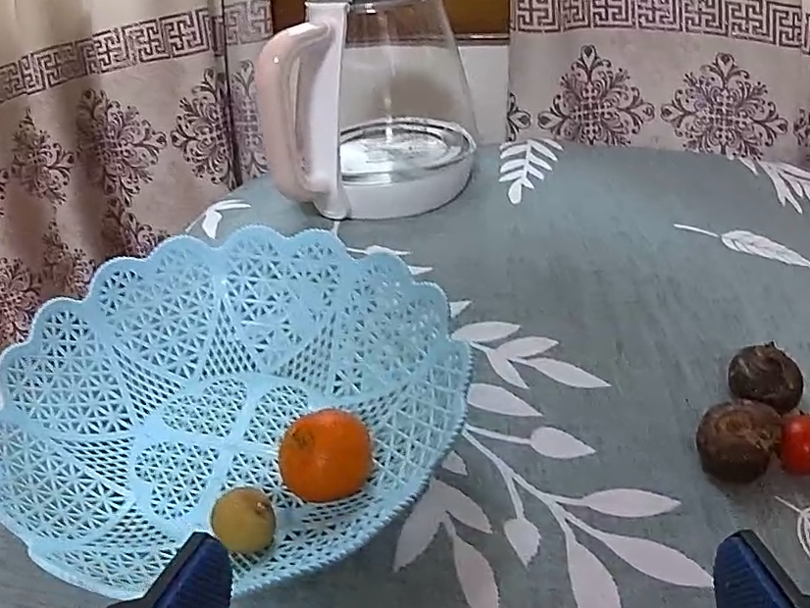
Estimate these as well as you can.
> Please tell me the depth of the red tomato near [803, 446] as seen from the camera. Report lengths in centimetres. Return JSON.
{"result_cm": 24.5}
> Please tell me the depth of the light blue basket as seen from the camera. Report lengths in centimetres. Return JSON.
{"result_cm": 28.6}
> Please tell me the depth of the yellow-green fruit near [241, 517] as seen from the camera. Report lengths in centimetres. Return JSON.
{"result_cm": 21.3}
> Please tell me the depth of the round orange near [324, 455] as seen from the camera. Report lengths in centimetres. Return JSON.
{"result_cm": 22.8}
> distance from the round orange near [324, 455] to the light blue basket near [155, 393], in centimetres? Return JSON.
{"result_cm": 12.3}
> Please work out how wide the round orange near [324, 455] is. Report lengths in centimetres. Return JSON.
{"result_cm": 3.8}
